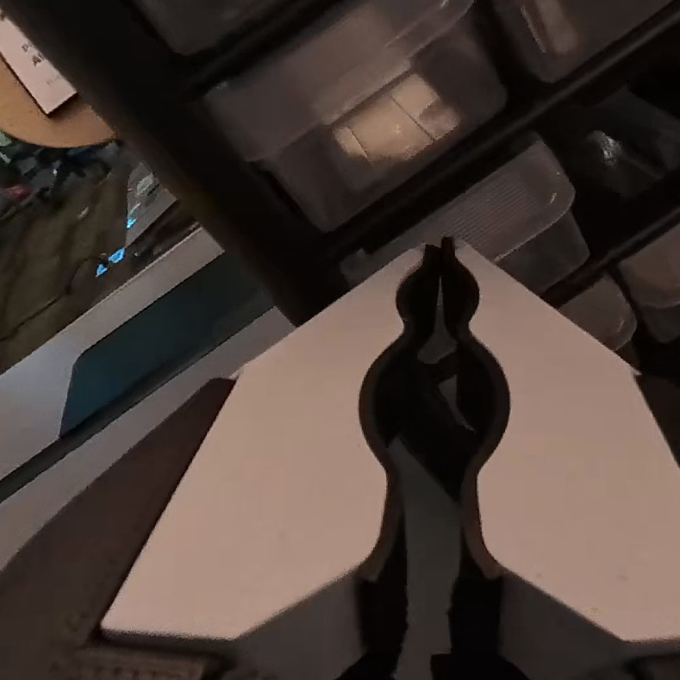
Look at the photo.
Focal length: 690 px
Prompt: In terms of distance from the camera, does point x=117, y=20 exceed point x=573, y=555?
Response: yes

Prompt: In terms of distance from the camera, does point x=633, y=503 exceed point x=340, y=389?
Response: no

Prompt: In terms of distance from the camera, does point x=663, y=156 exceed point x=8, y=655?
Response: yes

